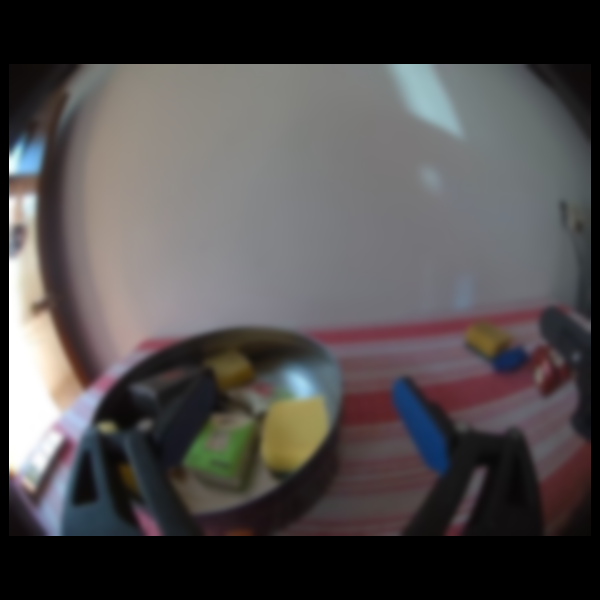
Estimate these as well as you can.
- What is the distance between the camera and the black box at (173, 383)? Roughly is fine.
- That's 18 centimeters.
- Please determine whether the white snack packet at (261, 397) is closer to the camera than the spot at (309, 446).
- no
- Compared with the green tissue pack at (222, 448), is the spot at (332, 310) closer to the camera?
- no
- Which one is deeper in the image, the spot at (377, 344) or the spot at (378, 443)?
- The spot at (377, 344).
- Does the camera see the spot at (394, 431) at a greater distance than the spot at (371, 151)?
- no
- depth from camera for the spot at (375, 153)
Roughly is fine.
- Roughly 29 centimeters.
